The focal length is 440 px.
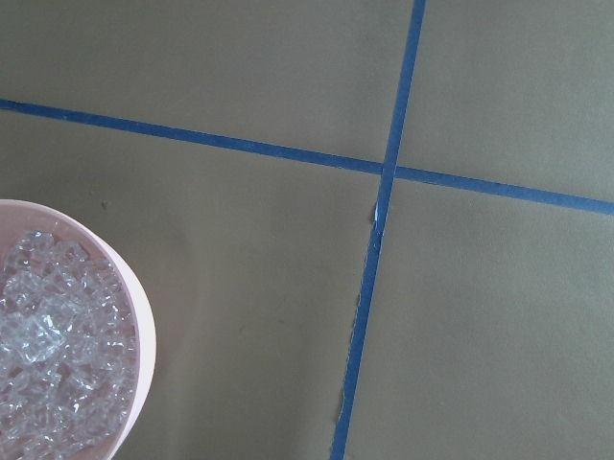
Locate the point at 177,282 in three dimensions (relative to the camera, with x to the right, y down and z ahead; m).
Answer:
(-0.109, 0.045, 0.368)

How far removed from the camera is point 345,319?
0.36 meters

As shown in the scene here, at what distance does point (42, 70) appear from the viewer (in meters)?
0.40

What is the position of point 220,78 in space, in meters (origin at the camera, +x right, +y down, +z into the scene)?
(-0.078, -0.133, 0.392)

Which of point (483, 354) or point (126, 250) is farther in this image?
point (126, 250)

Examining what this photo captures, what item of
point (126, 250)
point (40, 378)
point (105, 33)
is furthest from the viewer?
point (105, 33)

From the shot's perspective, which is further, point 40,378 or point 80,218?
point 80,218

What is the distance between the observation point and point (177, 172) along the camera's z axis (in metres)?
0.38

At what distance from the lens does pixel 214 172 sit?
0.38 meters

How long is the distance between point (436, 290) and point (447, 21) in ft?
0.77

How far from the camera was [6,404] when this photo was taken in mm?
317

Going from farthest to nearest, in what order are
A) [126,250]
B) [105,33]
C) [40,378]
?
1. [105,33]
2. [126,250]
3. [40,378]

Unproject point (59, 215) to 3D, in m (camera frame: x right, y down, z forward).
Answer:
(-0.158, -0.009, 0.281)

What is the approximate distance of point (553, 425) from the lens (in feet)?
1.10

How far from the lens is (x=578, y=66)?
1.227ft

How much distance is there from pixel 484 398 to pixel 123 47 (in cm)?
42.7

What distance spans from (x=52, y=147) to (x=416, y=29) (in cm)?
33.7

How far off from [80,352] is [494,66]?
1.312 ft

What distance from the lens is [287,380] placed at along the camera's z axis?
351 millimetres

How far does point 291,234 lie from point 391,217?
84 millimetres

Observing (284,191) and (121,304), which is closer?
(121,304)

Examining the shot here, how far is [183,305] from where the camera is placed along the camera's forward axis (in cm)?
36.4

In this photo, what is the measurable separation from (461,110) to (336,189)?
0.412 ft
